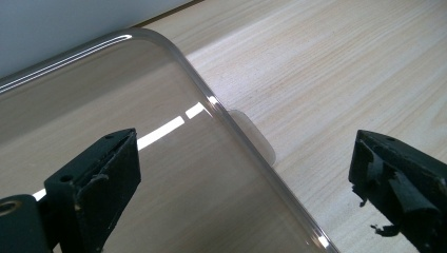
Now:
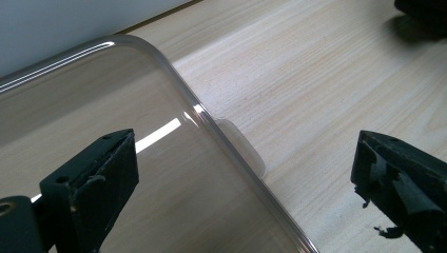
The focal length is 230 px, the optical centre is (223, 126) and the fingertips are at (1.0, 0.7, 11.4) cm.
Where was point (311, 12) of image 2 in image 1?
[321, 7]
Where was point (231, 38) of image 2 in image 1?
[242, 32]
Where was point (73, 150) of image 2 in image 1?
[85, 142]
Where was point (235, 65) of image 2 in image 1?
[247, 59]
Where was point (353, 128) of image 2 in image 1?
[362, 120]
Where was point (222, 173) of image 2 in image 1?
[235, 161]
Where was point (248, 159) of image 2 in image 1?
[259, 148]
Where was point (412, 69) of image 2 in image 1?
[421, 63]
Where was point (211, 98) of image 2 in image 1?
[223, 90]
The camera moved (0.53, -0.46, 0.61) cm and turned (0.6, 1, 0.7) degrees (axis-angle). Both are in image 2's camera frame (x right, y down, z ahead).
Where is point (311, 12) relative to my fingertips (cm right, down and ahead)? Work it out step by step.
Same point in image 1: (321, 7)
Lens distortion: small
Corrected for the turn = (321, 7) rotated by (-0.6, -1, -0.7) degrees = (314, 10)
Disparity in x = 314 − 311 = 3 px, too small to triangulate
Estimated depth ≈ 19.6 cm
Right of the camera = (x − centre x) × depth ÷ focal length = (311 − 223) × 19.6 ÷ 230 = 7.5 cm
Down from the camera = (y − centre y) × depth ÷ focal length = (12 − 126) × 19.6 ÷ 230 = -9.7 cm
From the fingertips = (right, down, depth) − fingertips = (7.5, -9.7, 19.6) − (1.0, 0.7, 11.4) = (6.5, -10.4, 8.2) cm
If I closed now, would that point be between the fingertips? no
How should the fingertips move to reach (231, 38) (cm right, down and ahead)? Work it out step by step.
Same point in image 1: (242, 32)
Lens distortion: small
Corrected for the turn = (242, 32) rotated by (-0.6, -1, -0.7) degrees = (237, 35)
Disparity in x = 237 − 231 = 6 px, too small to triangulate
Estimated depth ≈ 17.7 cm
Right of the camera = (x − centre x) × depth ÷ focal length = (231 − 223) × 17.7 ÷ 230 = 0.6 cm
Down from the camera = (y − centre y) × depth ÷ focal length = (38 − 126) × 17.7 ÷ 230 = -6.8 cm
From the fingertips = (right, down, depth) − fingertips = (0.6, -6.8, 17.7) − (1.0, 0.7, 11.4) = (-0.4, -7.5, 6.3) cm
If I closed now, would that point be between the fingertips? no
